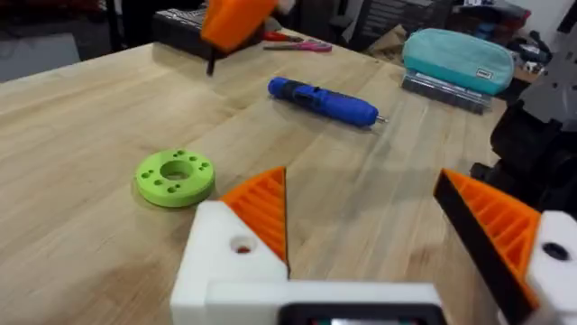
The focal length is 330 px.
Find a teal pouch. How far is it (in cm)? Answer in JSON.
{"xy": [447, 54], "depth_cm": 75.8}
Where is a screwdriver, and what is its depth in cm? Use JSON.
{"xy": [339, 106], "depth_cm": 57.0}
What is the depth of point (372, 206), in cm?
42.8
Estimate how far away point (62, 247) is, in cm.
30.7
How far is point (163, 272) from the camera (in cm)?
30.4
